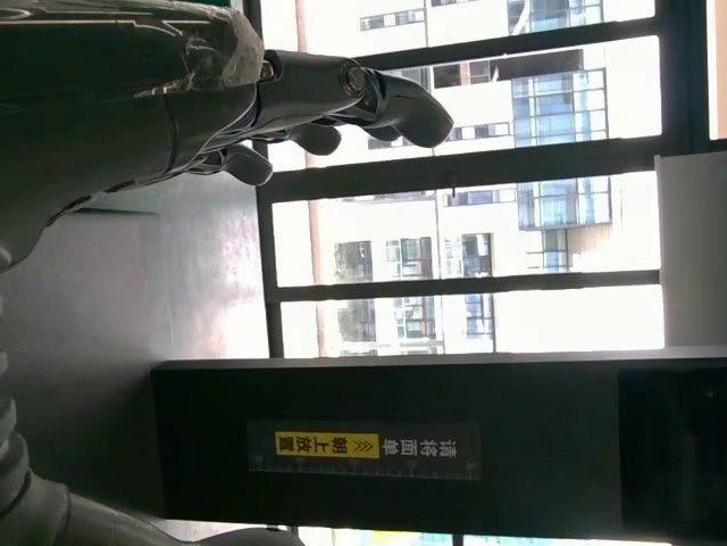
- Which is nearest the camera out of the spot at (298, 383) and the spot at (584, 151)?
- The spot at (298, 383).
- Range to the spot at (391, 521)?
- Approximately 0.407 meters.
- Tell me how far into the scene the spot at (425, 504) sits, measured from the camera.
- Approximately 0.403 meters.
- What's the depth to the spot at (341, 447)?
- Approximately 0.407 meters.
